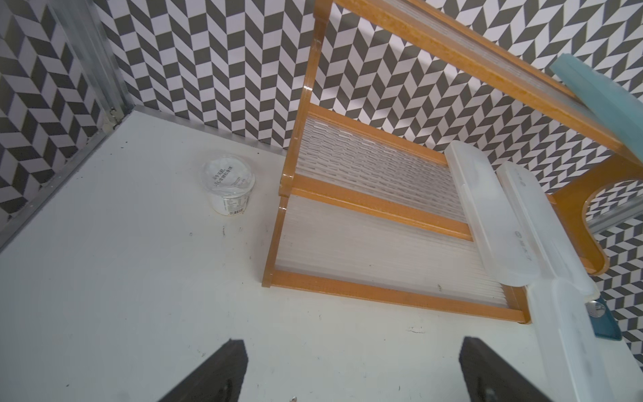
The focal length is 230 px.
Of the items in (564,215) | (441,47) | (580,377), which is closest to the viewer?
(441,47)

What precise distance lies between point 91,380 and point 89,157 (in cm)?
29.2

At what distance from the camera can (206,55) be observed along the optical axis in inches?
15.22

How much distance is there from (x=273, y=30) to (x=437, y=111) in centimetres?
29.8

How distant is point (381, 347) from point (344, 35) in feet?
1.42

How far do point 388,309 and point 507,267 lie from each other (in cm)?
18.3

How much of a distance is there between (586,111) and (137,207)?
0.57 m

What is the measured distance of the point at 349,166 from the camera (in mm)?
272

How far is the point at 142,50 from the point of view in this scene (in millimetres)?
395

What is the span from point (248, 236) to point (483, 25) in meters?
0.44

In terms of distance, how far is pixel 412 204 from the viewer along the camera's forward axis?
0.884 ft

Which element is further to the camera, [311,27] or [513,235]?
[311,27]

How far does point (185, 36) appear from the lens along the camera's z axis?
14.65 inches

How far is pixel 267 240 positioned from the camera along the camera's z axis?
36.1cm

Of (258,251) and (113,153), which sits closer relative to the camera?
(258,251)

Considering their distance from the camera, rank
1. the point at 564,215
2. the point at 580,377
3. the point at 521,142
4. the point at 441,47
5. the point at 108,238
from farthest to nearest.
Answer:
1. the point at 521,142
2. the point at 564,215
3. the point at 108,238
4. the point at 580,377
5. the point at 441,47

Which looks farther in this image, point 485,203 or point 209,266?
point 209,266

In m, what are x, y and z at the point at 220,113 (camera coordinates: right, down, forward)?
(-0.189, -0.152, 0.456)

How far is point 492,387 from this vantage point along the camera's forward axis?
6.0 cm

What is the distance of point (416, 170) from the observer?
309 millimetres

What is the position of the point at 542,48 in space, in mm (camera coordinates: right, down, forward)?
(329, -214, 324)

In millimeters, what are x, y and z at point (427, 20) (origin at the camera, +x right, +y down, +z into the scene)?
(93, -147, 199)

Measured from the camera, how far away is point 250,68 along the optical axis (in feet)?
1.28
